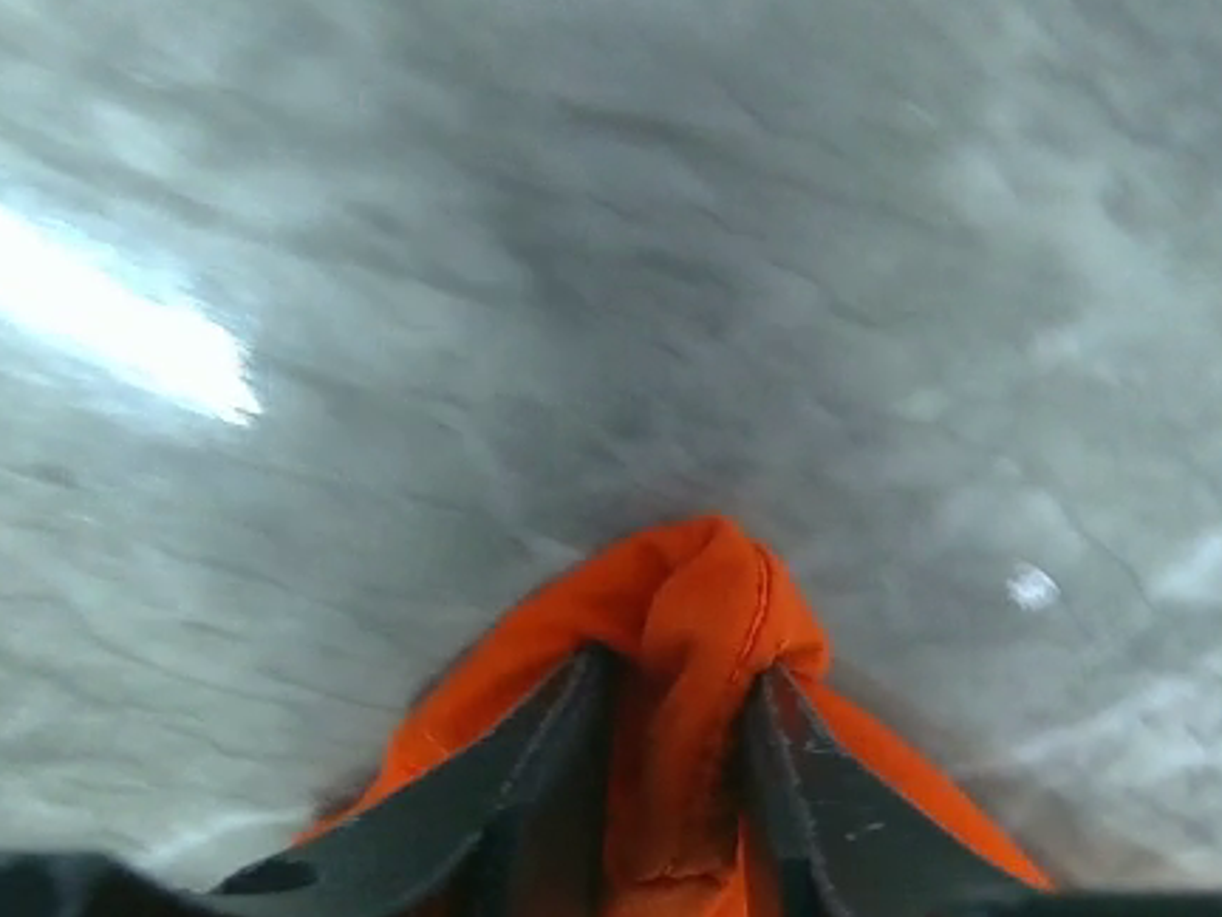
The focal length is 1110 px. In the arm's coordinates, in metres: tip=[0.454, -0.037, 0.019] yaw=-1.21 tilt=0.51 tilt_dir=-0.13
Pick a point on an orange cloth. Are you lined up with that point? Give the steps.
Orange cloth: pixel (694, 601)
Spot straight below the gripper: (673, 676)
Gap right in the picture: about 0.001 m
Gap up in the picture: about 0.015 m
Picture right, in the arm's axes = (cos(yaw), sin(yaw)) = (cos(-1.21), sin(-1.21)) = (0.353, -0.936)
Picture up, in the arm's axes = (-sin(yaw), cos(yaw)) = (0.936, 0.353)
Move = gap right * picture right + gap up * picture up = 0.001 * (0.353, -0.936) + 0.015 * (0.936, 0.353) = (0.014, 0.004) m
Target = tip + move = (0.454, -0.037) + (0.014, 0.004) = (0.468, -0.033) m
Distance to move = sqrt(0.014^2 + 0.004^2) = 0.015 m
Lined up (within 0.02 m)? 0.015 < 0.02, so yes
